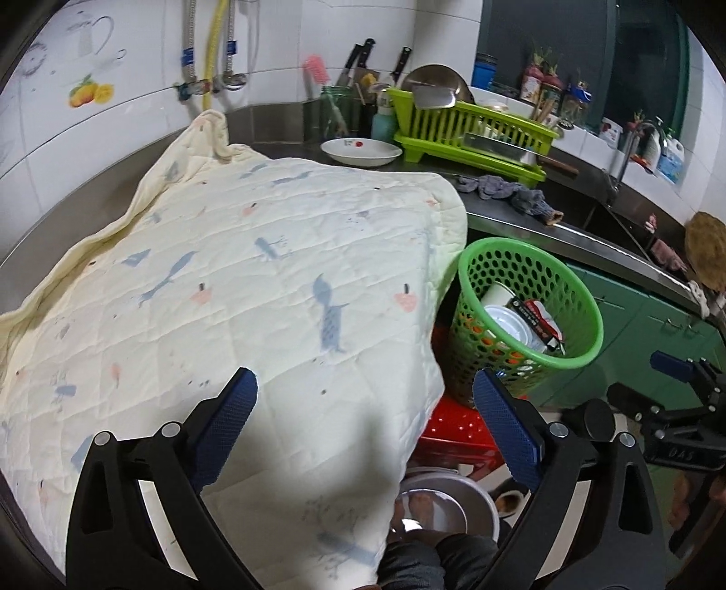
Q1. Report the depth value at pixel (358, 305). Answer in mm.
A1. 267

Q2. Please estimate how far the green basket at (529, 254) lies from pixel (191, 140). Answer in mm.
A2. 715

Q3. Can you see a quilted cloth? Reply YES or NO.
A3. YES

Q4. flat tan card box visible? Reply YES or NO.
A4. NO

